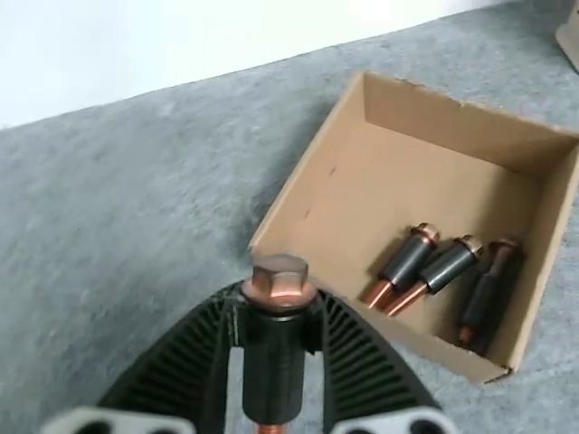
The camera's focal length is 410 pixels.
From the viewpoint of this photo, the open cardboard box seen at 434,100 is 284mm away.
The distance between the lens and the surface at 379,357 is 94mm.
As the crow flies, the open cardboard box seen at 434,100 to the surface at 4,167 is 372mm.
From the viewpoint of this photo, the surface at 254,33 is 351mm away.
